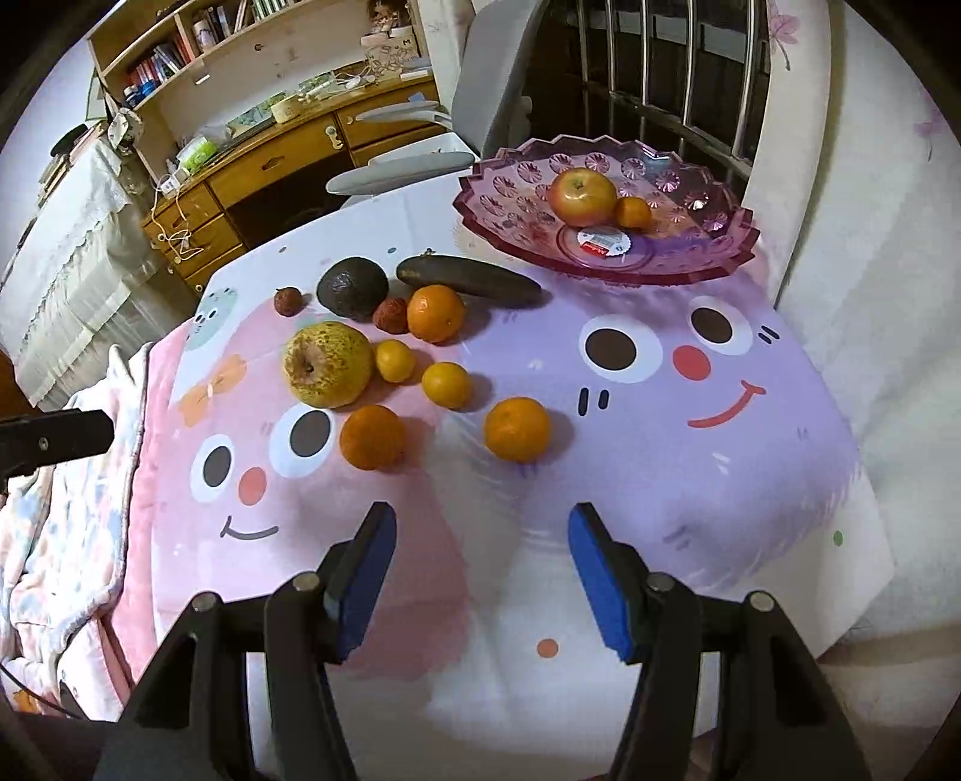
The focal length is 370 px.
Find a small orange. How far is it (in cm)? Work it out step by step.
Position in the image: (372, 435)
Edges: (365, 406), (378, 468)
Size in the image = √((378 − 365)² + (468 − 406)²) = 63 px
True size ≈ 4.1 cm
Distance from the camera = focal length × true size ÷ size in the image = 370 × 4.1 ÷ 63 = 24.1 cm
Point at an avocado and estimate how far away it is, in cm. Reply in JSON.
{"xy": [352, 288], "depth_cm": 28.9}
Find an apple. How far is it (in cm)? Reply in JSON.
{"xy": [582, 196], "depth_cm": 29.2}
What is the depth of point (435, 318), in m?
0.267
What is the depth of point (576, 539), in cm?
11.1
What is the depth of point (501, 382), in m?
0.269
